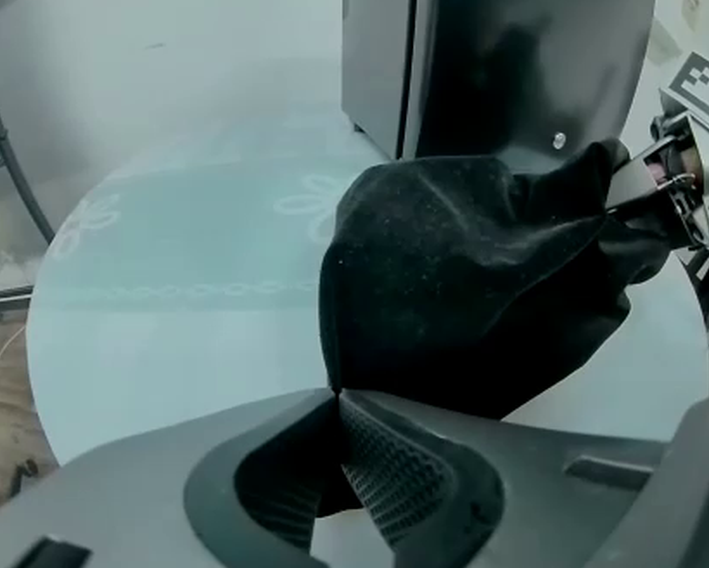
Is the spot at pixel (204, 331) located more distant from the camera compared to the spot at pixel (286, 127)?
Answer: nope
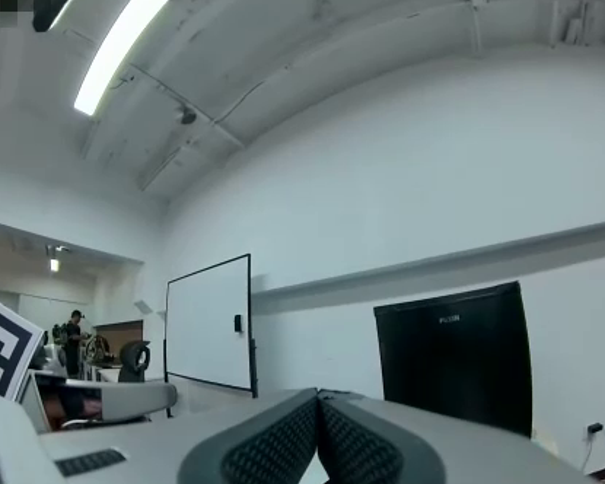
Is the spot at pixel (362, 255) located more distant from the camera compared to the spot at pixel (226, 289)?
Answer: nope
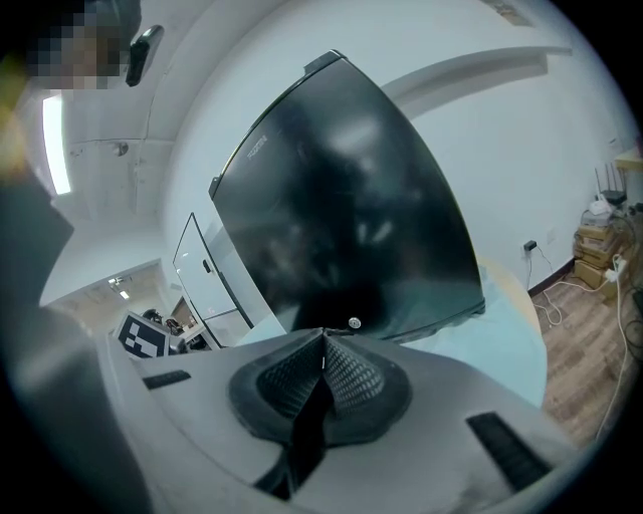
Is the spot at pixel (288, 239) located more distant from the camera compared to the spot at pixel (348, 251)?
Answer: yep
